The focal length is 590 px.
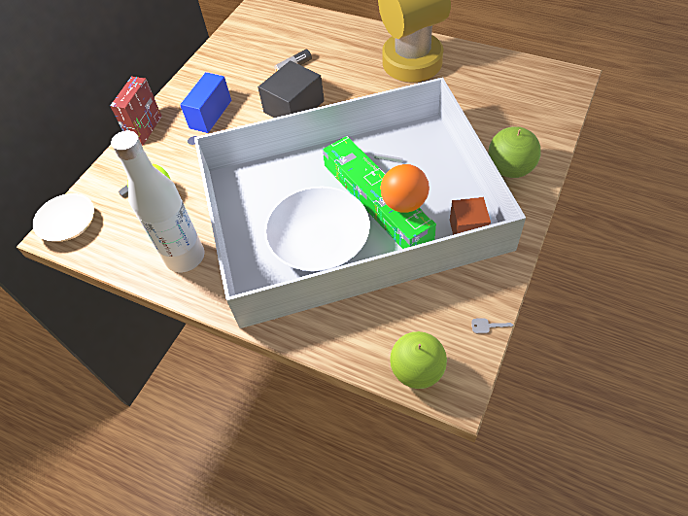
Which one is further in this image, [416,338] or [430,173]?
[430,173]

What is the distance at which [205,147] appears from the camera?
0.914 metres

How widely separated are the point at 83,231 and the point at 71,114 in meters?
0.350

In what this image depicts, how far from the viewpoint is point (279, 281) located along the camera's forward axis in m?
0.827

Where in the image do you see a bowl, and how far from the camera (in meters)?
[317,228], 0.870 meters

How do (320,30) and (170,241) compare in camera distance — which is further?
(320,30)

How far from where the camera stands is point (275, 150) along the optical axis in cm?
95.8

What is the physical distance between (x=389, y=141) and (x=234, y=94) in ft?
0.996

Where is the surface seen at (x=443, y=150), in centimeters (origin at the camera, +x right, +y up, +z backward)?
(16.0, 17.4, -94.7)

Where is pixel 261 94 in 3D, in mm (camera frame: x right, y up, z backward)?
(-137, 273, -992)

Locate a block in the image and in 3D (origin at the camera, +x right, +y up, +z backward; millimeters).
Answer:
[206,102], at (-226, 256, -979)

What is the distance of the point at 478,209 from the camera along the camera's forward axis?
2.681 ft

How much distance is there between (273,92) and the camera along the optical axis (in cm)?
97.1

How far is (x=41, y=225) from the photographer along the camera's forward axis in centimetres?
90.0

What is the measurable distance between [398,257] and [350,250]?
0.096 m

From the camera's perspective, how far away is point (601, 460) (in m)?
1.449

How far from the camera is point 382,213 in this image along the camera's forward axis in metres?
0.838

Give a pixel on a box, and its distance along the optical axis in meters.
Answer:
(291, 90), 0.971 meters

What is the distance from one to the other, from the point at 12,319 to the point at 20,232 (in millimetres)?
850

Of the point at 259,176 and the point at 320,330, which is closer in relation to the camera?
the point at 320,330
